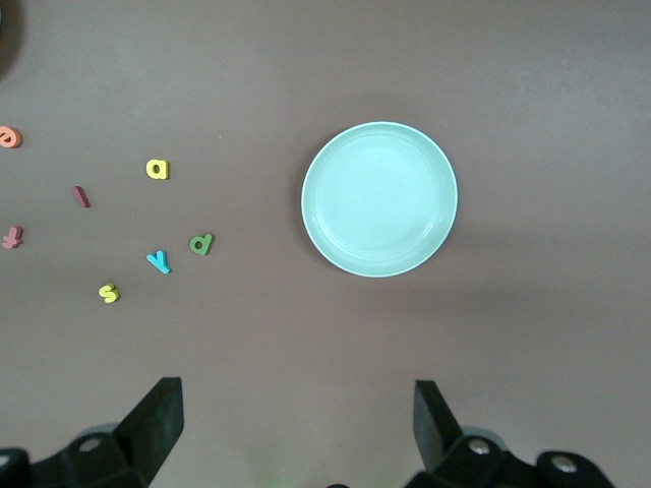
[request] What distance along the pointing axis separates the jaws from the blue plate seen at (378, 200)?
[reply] Approximately 367 millimetres.
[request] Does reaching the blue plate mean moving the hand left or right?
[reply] Right.
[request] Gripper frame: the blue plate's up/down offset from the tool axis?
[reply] 77 millimetres up.
